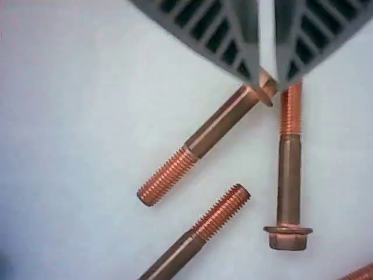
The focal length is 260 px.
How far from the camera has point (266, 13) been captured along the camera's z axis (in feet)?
0.689
